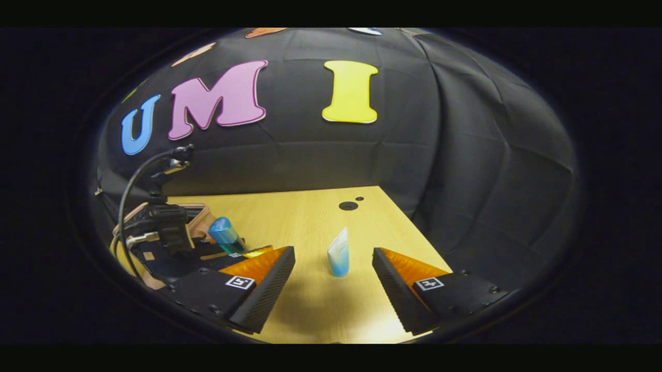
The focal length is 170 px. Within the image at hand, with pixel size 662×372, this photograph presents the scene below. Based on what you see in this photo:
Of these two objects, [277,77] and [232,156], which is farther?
[232,156]

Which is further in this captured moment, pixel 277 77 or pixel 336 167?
pixel 336 167

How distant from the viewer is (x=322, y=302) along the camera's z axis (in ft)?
0.659

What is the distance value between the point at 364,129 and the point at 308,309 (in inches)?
21.47

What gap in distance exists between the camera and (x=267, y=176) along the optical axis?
20.98 inches

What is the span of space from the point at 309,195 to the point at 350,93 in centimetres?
40.7

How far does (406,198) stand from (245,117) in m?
0.714

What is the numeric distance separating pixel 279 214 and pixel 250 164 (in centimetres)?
21.1

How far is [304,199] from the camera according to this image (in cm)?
54.3

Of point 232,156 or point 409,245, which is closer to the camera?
point 409,245

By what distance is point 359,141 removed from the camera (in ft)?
1.693

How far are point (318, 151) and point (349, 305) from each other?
0.470 metres

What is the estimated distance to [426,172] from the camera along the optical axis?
62.3 centimetres

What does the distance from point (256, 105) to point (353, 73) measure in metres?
0.316

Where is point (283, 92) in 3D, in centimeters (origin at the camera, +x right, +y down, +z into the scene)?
(-14.0, -32.2, 38.8)

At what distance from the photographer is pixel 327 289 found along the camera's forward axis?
0.227 meters

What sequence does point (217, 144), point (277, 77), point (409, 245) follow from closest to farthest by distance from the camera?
point (409, 245), point (277, 77), point (217, 144)

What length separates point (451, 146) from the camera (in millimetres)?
496

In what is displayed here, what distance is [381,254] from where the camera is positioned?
0.131 meters

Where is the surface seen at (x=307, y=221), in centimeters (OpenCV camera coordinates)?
(-6.3, 9.5, 42.4)

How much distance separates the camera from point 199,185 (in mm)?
494

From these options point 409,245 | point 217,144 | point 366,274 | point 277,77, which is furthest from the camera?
point 217,144

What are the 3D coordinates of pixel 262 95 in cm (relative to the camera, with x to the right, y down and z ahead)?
(-20.1, -31.3, 37.8)
